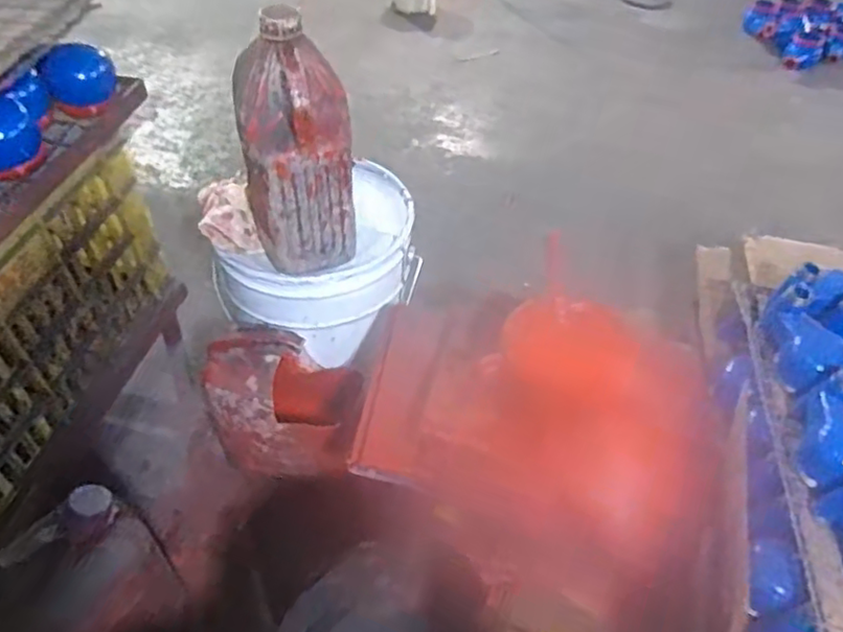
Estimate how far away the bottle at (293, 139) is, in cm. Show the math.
Opposite edges: (275, 4), (316, 273)
True size: about 32.9 cm
Apparent size = sqrt((316 - 275)^2 + (273 - 4)^2) = 272 px
Focal length: about 660 px
Distance from the camera = focal length * true size / apparent size = 660 * 32.9 / 272 = 79.8 cm
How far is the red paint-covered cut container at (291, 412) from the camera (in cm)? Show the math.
Opposite edges: (200, 380), (362, 380)
True size: about 22.8 cm
Apparent size = 362 - 200 = 162 px
Distance from the camera = focal length * true size / apparent size = 660 * 22.8 / 162 = 92.9 cm
